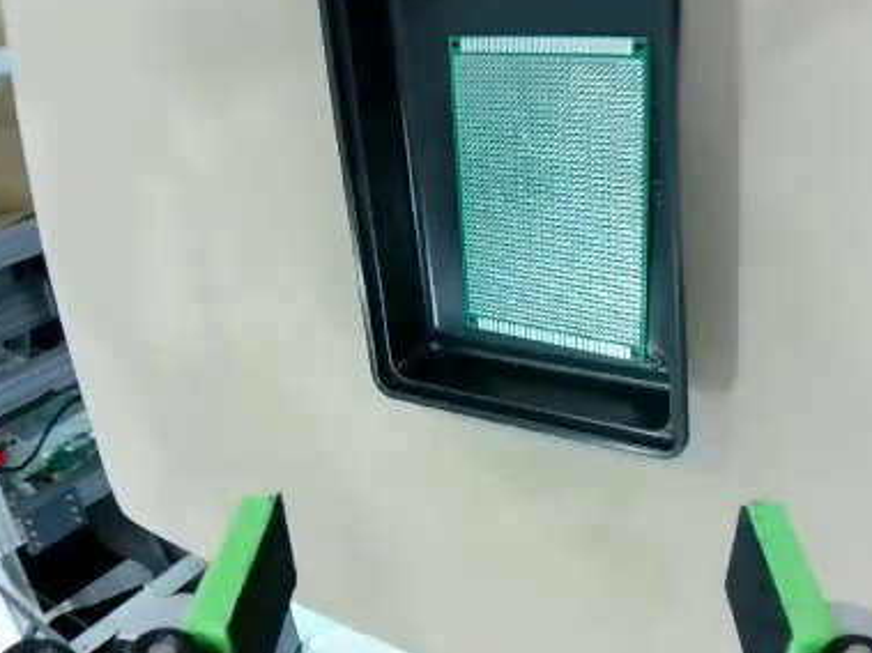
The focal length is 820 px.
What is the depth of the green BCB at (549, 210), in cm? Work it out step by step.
True size: about 11.8 cm
Edges: (549, 37), (549, 343)
Apparent size = 343 - 37 = 306 px
Depth = focal length * true size / apparent size = 820 * 11.8 / 306 = 31.6 cm
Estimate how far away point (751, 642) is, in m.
0.116
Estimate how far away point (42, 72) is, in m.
0.458
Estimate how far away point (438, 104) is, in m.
0.314
